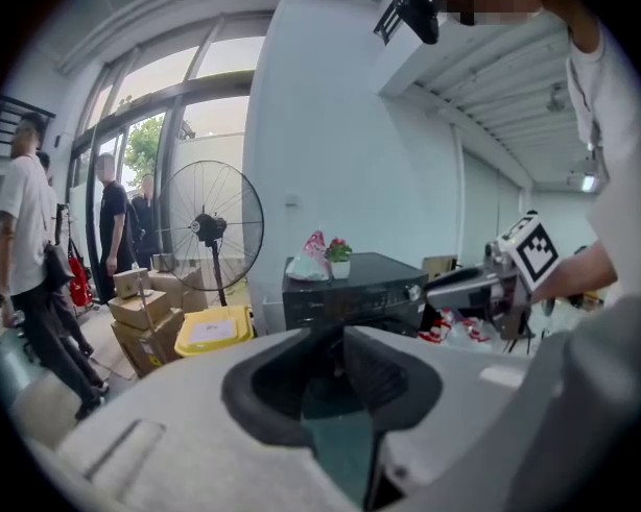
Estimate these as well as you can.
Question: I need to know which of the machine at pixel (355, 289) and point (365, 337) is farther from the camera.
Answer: The machine at pixel (355, 289)

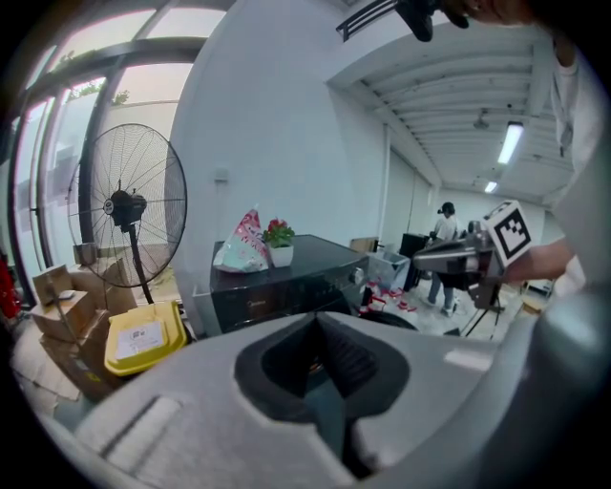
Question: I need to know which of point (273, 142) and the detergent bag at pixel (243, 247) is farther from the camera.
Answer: Point (273, 142)

